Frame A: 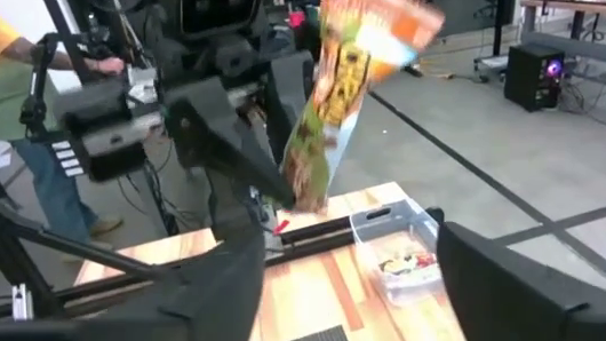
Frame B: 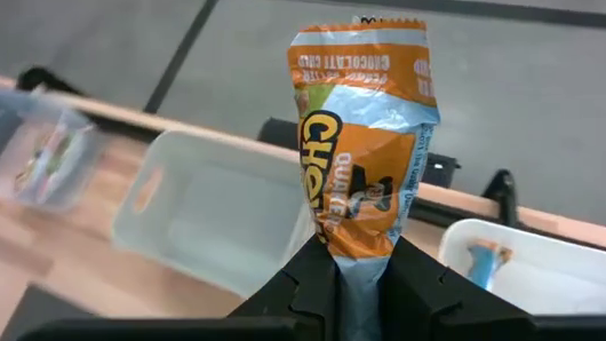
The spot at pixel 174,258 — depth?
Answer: 0.4m
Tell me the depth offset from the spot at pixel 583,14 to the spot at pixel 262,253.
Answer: -0.9m
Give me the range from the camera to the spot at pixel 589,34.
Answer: 1.3m
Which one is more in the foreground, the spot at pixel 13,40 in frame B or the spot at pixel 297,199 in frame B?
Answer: the spot at pixel 297,199 in frame B
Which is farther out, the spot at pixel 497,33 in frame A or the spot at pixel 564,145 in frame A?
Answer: the spot at pixel 497,33 in frame A
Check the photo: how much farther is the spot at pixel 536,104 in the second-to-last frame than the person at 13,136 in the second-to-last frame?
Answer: 1.5m
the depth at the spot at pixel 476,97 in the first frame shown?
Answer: 3.7m
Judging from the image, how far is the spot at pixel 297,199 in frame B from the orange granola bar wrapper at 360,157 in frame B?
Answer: 0.4m
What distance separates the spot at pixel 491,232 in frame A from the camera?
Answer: 2.0m
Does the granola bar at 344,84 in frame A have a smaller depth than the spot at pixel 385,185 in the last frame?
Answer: nope
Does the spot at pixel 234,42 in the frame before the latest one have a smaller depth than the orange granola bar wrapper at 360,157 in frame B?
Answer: nope
